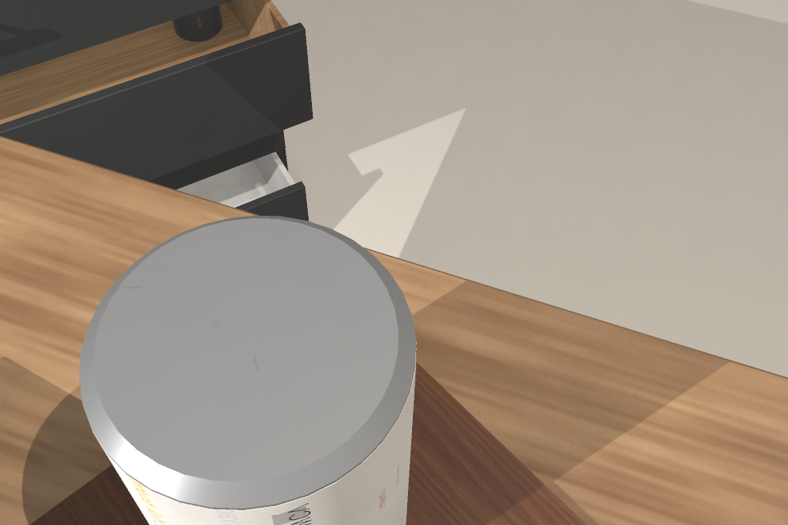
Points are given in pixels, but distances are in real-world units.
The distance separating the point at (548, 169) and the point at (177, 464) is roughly 1.35 m.
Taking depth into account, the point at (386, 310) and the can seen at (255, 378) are 0.03 m apart.
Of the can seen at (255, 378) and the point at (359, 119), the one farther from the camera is the point at (359, 119).
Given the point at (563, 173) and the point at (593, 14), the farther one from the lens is the point at (593, 14).
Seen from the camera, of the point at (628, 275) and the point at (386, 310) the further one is the point at (628, 275).
